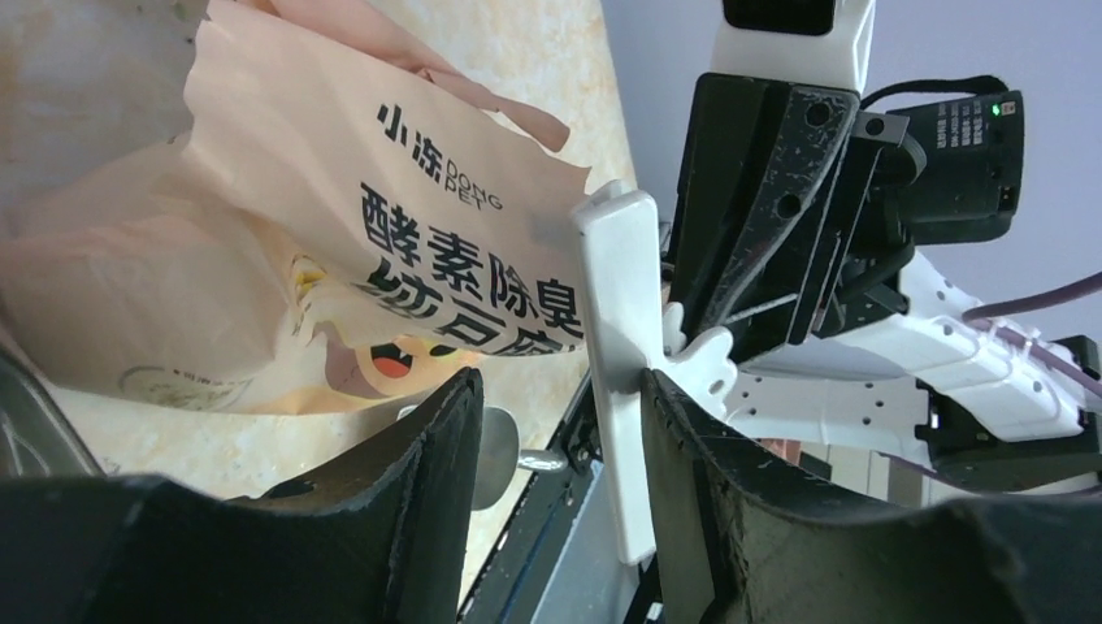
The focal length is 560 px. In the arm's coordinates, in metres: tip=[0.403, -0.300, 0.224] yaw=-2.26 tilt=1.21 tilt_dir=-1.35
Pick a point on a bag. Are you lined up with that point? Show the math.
Bag: at (277, 200)
Where the gripper would land if lowered straight down: (295, 356)
Offset right in the image ~ -0.047 m
Offset up in the image ~ 0.046 m
Image right, in the arm's axes = (cos(yaw), sin(yaw)) = (cos(-2.26), sin(-2.26)) = (-0.636, -0.772)
Image up, in the arm's axes = (-sin(yaw), cos(yaw)) = (0.772, -0.636)
Move = offset right * image right + offset up * image up = -0.047 * (-0.636, -0.772) + 0.046 * (0.772, -0.636) = (0.065, 0.007) m
New position = tip + move = (0.403, -0.300) + (0.065, 0.007) = (0.468, -0.293) m
Length of the move = sqrt(0.065**2 + 0.007**2) = 0.065 m
Lined up (within 0.02 m)? 0.065 >= 0.02, so no
